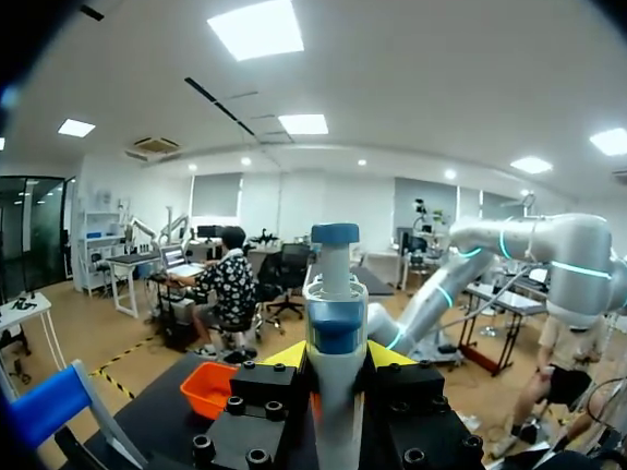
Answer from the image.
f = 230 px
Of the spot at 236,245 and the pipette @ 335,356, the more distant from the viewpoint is the spot at 236,245.
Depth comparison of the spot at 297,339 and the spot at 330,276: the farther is the spot at 297,339.
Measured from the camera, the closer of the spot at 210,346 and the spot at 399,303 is the spot at 210,346.
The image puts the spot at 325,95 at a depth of 2.16 metres.
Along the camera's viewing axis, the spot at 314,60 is 1.55 metres out.
